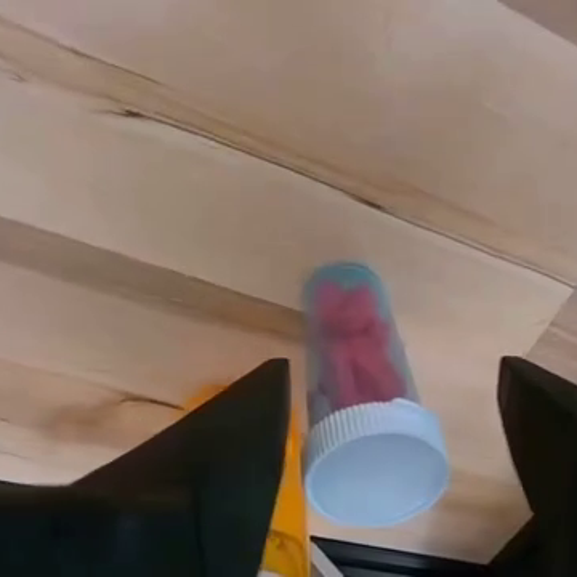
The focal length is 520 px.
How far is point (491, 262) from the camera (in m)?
0.145
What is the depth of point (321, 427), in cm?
10.1
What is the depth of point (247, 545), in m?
0.077
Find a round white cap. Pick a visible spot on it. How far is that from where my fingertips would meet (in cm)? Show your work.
Where the fingertips would meet: pixel (405, 375), depth ~ 10.9 cm
Round white cap: pixel (372, 420), depth ~ 9.9 cm
Forward = object depth - fingertip depth = 9.9 - 10.9 = -1.0 cm
Right of the fingertips ~ -0.7 cm
Down from the fingertips ~ 0.7 cm
Distance = sqrt(forward**2 + right**2 + down**2) = sqrt((-1.0)**2 + (-0.7)**2 + 0.7**2) = 1.4 cm
